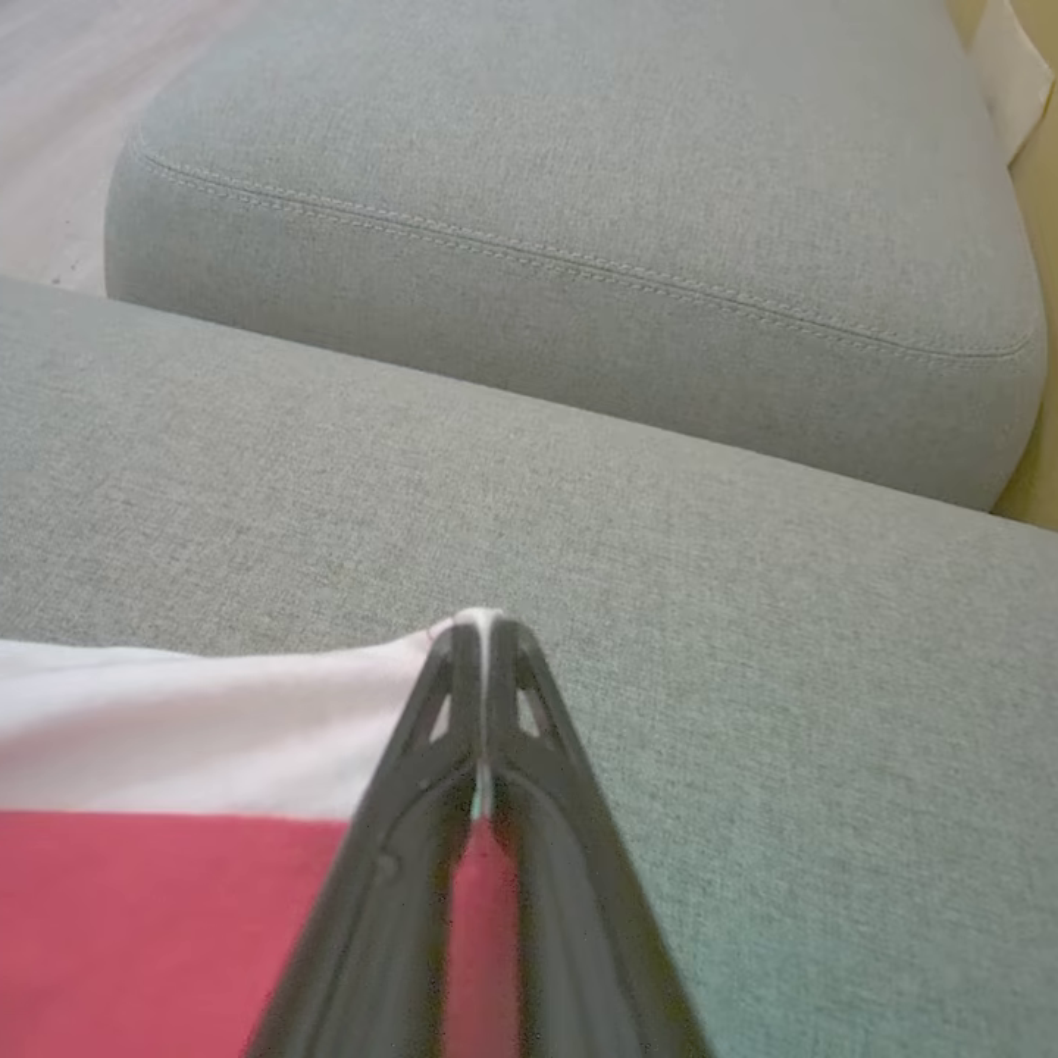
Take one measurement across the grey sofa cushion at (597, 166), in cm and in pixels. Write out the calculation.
True size ≈ 51.4 cm
Endpoints: (192, 67), (1033, 273)
Size in pixels = sqrt((1033 - 192)^2 + (273 - 67)^2) = 866 px
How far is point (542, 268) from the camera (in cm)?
37.5
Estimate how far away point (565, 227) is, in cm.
37.6
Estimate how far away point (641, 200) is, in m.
0.38
